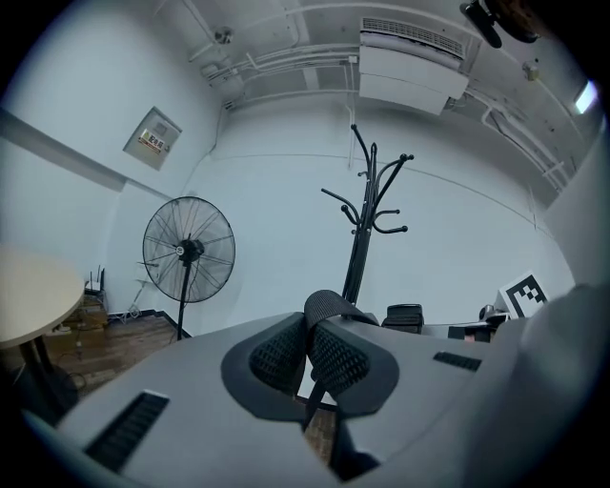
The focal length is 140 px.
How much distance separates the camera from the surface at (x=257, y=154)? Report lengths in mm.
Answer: It's 1504 millimeters away.
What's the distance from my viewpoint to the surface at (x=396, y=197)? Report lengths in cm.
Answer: About 109.5 centimeters from the camera.
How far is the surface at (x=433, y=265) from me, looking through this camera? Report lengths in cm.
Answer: It's about 92.0 centimeters away.
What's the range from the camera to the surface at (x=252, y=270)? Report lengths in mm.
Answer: Depth: 1204 millimeters.
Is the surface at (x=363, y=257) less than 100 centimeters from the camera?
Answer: yes
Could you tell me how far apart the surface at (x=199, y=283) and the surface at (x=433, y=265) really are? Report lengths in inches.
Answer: Looks like 75.7 inches.
